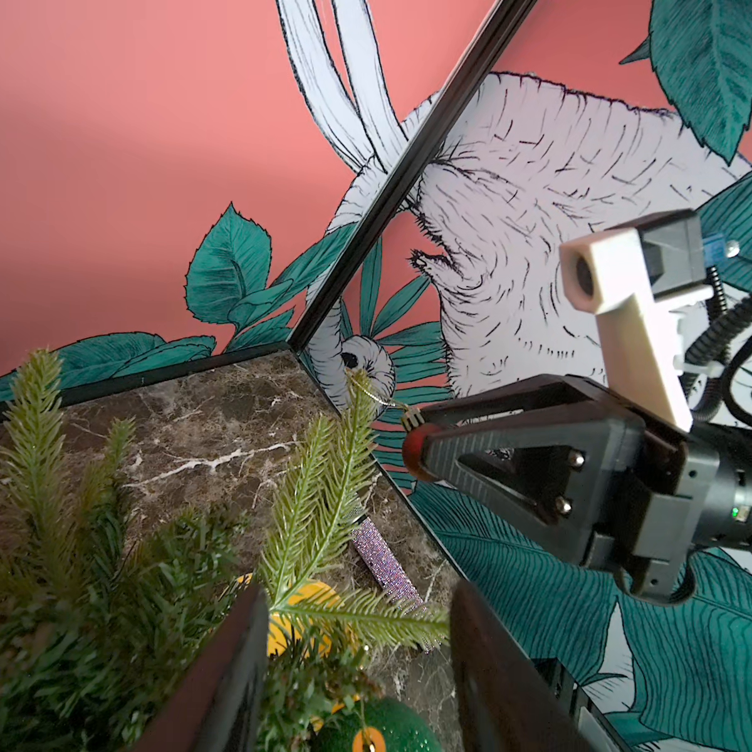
> From the hand camera, give the glittery green ball's vertical offset from the gripper centerline. [m] Tell me briefly.
Estimate: 0.096 m down.
> Along the approach axis only, how far from the fingertips to the glittery green ball? [m] Tell me briefly.
About 0.020 m, forward only.
> To get my fingers lined up with the glittery green ball, which way and how far do I move sideways? [m] Tell me briefly.
0.014 m right, roughly.
